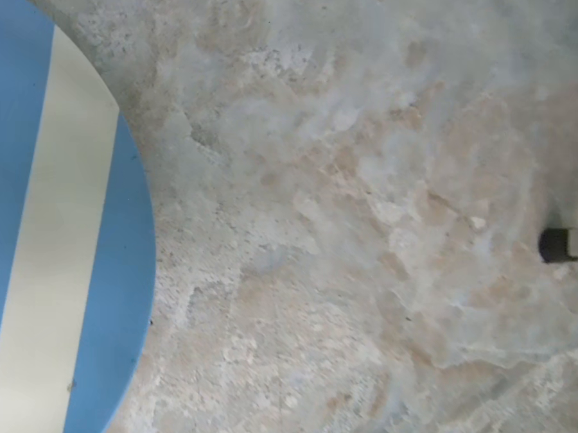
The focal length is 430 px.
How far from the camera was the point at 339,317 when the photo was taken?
0.667 feet

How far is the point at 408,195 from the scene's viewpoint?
0.742 ft

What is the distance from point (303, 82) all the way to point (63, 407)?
161 millimetres

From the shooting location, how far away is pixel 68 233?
149 millimetres

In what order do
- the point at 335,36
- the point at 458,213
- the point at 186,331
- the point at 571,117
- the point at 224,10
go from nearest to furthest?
the point at 186,331
the point at 224,10
the point at 335,36
the point at 458,213
the point at 571,117

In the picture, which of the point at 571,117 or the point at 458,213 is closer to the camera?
the point at 458,213

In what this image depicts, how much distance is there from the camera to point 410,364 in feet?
0.72

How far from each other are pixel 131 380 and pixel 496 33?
23.2 cm

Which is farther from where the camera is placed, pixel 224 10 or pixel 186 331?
pixel 224 10

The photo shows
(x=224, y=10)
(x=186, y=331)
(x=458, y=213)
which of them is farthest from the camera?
(x=458, y=213)

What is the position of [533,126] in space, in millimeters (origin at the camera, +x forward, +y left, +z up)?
(266, -112, 40)

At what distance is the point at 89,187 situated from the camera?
154 mm

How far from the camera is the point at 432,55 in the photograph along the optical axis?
240 mm

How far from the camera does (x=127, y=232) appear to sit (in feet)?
0.50

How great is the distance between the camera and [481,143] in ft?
0.82

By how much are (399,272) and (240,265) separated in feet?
0.25

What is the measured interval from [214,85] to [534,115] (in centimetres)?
16.6

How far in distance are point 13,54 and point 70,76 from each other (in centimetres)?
2.1

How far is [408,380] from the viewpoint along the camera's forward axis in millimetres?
217

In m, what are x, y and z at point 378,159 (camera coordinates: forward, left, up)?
(0.220, -0.036, 0.023)

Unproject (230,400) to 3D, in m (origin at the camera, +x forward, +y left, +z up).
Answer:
(0.176, 0.024, -0.071)

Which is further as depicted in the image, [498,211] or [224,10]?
[498,211]

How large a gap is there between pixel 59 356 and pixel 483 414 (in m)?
0.20
